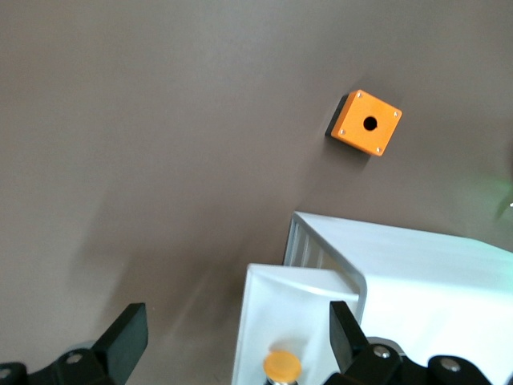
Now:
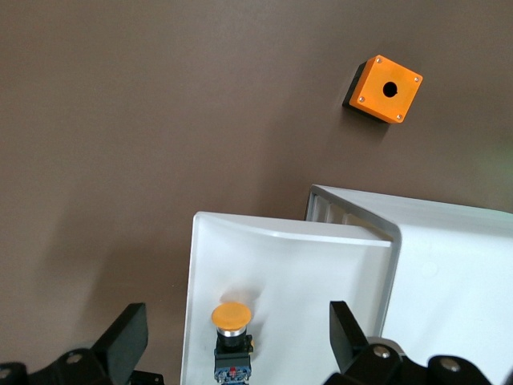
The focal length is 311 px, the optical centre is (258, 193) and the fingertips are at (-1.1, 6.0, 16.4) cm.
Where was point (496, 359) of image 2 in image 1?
out of view
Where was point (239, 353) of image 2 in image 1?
out of view
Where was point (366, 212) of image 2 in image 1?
[338, 256]
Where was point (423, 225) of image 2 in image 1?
[390, 275]
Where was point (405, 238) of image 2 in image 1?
[371, 291]
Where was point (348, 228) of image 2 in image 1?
[319, 274]
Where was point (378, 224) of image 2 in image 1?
[348, 271]
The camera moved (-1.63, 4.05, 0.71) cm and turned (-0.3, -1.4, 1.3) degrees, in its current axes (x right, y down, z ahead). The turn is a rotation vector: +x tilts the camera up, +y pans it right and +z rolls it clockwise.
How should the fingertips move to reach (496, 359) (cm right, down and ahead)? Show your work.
Match in image 1: out of view, so can't triangulate
Depth by eye ≈ 27.9 cm
Right of the camera ≈ 21.6 cm
Down from the camera ≈ 15.0 cm
Offset = (right, down, depth) - fingertips = (21.6, 15.0, 27.9) - (-1.1, 6.0, 16.4) = (22.7, 9.0, 11.5) cm
Between the fingers? no
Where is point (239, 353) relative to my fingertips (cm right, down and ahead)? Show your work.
Match in image 1: out of view, so can't triangulate
Depth by eye ≈ 29.6 cm
Right of the camera ≈ -1.8 cm
Down from the camera ≈ 15.4 cm
Offset = (right, down, depth) - fingertips = (-1.8, 15.4, 29.6) - (-1.1, 6.0, 16.4) = (-0.7, 9.4, 13.2) cm
Between the fingers? no
